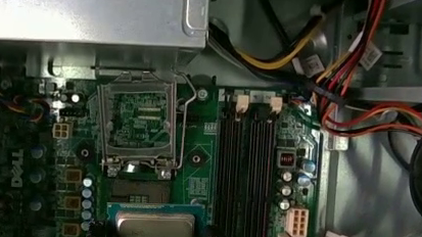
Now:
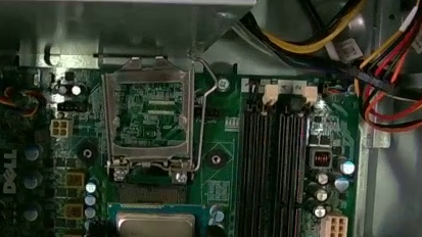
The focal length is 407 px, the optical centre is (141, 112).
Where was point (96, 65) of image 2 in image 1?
[93, 76]
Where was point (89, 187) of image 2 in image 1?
[86, 182]
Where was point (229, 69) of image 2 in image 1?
[208, 81]
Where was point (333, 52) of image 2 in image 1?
[299, 67]
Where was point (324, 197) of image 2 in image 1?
[288, 192]
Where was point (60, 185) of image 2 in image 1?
[61, 180]
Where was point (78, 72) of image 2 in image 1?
[77, 81]
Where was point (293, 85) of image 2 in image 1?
[263, 95]
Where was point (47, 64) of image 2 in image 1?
[50, 75]
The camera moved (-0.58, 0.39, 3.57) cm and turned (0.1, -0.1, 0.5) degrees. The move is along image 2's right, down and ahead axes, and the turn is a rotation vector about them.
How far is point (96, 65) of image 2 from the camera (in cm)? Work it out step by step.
Match in image 1: (93, 76)
Lens distortion: small
Corrected for the turn = (93, 76) rotated by (-0.1, 0.1, -0.5) degrees = (93, 77)
Disparity in y = 77 - 65 = 12 px
Pixels from centre = 77 - 112 = -35 px
Depth = (focal length · move down - pixels from centre · move ahead) / disparity = (407 · 0.39 - (-35) · 3.57) / 12 = (158.73 - (-124.95)) / 12 = 283.68 / 12 = 23.6 cm
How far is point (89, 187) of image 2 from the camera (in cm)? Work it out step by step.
Match in image 1: (86, 182)
Lens distortion: small
Corrected for the turn = (86, 182) rotated by (-0.1, 0.1, -0.5) degrees = (87, 183)
Disparity in y = 183 - 187 = -4 px, too small to triangulate
Estimated depth ≈ 23.3 cm
